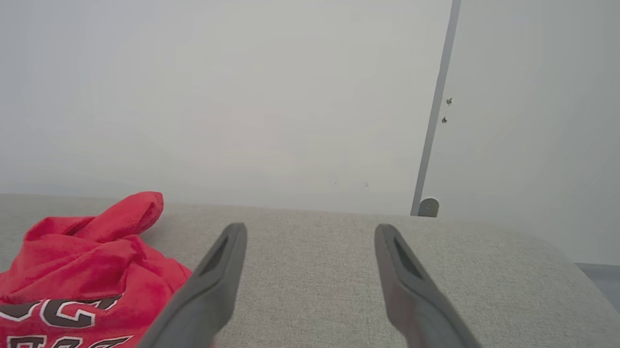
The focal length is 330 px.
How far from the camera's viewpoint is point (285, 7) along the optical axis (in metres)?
0.534

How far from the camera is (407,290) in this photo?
0.259ft

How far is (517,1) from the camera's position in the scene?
1.785 ft

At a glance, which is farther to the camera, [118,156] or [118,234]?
[118,156]

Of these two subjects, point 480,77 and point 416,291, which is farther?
point 480,77

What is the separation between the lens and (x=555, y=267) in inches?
16.22

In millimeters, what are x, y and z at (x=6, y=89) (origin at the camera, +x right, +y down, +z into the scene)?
(-587, -164, 608)

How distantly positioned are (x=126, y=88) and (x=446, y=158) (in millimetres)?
641

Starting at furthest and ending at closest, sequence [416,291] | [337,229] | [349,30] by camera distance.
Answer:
[349,30]
[337,229]
[416,291]

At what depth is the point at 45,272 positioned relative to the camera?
0.909ft

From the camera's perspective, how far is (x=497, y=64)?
0.592 m

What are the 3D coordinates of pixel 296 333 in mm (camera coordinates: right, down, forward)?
(-12, 144, 293)

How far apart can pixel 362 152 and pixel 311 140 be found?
0.101 metres

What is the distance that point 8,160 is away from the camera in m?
0.676

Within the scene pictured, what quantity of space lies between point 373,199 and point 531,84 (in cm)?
36.1

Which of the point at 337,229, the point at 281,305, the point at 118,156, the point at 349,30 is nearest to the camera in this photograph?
the point at 281,305

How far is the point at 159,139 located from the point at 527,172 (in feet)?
2.471

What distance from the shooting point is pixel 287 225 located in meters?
0.452

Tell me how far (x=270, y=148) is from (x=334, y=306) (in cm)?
38.1

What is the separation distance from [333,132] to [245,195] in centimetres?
23.0

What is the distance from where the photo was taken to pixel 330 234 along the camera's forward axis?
43.6 centimetres

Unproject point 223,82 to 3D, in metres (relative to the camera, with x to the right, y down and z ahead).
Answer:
(-0.156, -0.164, 0.591)

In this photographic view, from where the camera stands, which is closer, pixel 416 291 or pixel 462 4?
pixel 416 291
